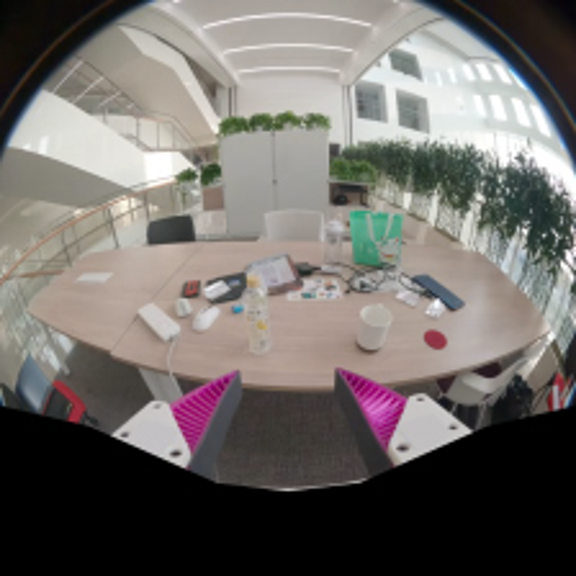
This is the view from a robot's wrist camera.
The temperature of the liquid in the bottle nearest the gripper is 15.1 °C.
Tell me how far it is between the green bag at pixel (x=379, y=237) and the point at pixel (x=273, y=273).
50.9 centimeters

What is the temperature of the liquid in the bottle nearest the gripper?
15.1 °C

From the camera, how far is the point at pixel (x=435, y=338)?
60.8 centimeters

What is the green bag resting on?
The green bag is resting on the wooden table.

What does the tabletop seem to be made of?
Light wood or wood laminate.

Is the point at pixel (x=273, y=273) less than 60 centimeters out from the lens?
No

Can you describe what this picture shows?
A wide fisheye view shows a gripper with pink-lined fingers in front of a wooden table scattered with bottles, a white cup, cables and a green bag, in a bright indoor space with plants.

